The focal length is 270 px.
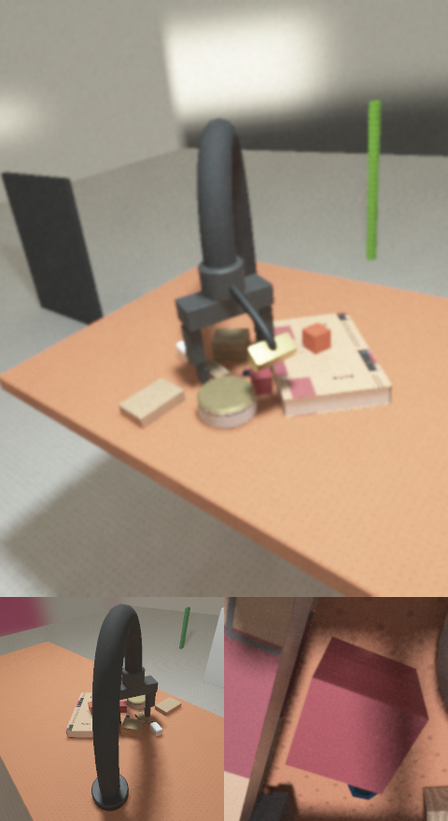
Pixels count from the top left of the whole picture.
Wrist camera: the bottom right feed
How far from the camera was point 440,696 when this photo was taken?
0.096 metres

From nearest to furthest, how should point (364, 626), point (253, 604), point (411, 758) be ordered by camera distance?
point (253, 604) → point (364, 626) → point (411, 758)

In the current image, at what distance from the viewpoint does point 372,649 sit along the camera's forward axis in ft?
0.296

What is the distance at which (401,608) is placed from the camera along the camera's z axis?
8.2cm

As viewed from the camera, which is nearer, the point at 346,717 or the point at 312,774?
the point at 346,717

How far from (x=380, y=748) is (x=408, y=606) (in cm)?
4.4

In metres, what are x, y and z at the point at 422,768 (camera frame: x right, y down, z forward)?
(0.038, 0.026, 0.116)

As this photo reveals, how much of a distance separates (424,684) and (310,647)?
4.2 cm

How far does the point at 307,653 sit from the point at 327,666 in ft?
0.084

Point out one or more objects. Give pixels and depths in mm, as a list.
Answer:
- cube (358,717): 69 mm

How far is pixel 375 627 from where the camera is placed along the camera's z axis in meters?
0.086

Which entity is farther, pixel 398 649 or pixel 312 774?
pixel 312 774

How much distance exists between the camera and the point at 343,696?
0.216ft

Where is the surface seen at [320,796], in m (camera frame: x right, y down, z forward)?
(-0.007, 0.043, 0.135)

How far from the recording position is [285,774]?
130mm

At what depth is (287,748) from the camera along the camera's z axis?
0.121 meters

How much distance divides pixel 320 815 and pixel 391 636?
101mm

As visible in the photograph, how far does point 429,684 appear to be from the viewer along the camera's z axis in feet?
0.309
